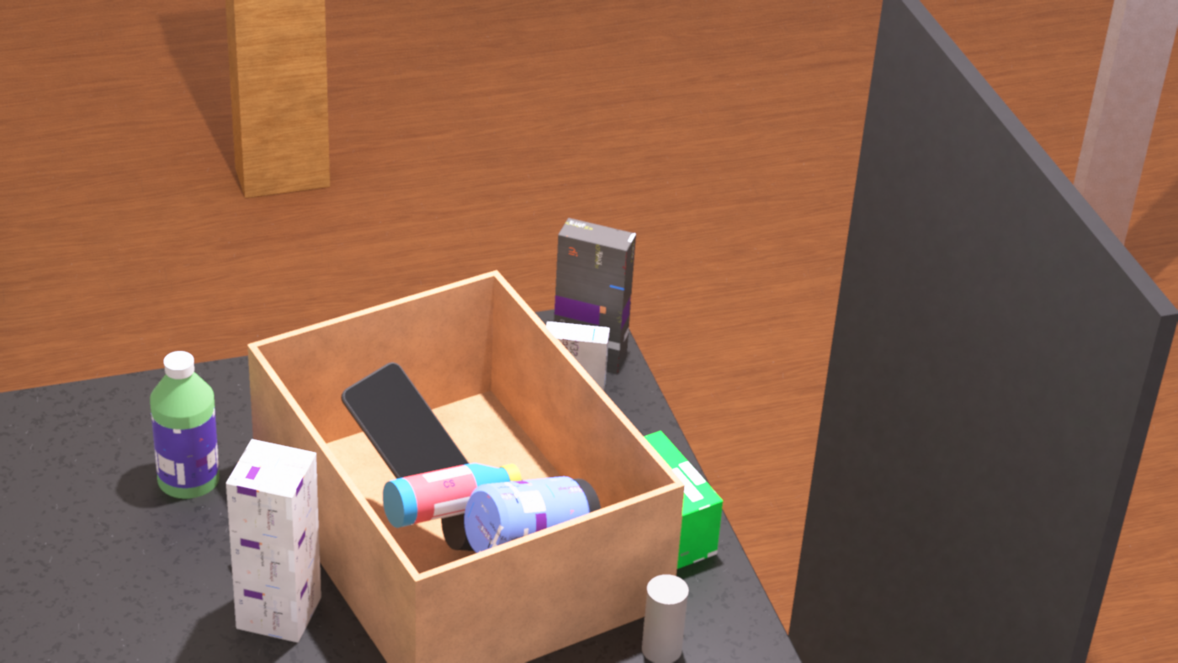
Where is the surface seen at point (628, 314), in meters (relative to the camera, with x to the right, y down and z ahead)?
(0.047, -0.020, 2.594)

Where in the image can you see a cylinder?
(665,618)

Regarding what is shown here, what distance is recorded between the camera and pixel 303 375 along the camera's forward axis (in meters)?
2.41

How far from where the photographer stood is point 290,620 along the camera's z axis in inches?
87.85

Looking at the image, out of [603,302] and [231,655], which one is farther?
[603,302]

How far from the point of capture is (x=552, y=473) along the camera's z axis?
2.47 m

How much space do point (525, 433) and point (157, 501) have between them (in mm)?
418

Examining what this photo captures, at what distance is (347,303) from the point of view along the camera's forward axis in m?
3.99

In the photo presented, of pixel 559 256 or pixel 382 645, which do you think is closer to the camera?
pixel 382 645

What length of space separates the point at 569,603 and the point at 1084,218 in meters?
0.64

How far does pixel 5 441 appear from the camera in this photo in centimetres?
246.8

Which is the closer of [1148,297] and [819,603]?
[1148,297]

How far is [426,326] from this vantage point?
2462 millimetres

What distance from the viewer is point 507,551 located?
6.991 feet

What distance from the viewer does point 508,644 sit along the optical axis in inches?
87.12

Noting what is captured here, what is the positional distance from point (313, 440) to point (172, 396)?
0.19m

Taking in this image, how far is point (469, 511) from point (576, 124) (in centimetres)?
236.0

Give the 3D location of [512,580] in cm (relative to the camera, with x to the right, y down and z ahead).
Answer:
(-7.5, 24.3, 215.9)

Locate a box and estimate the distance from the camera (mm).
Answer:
[596,283], 2543 mm
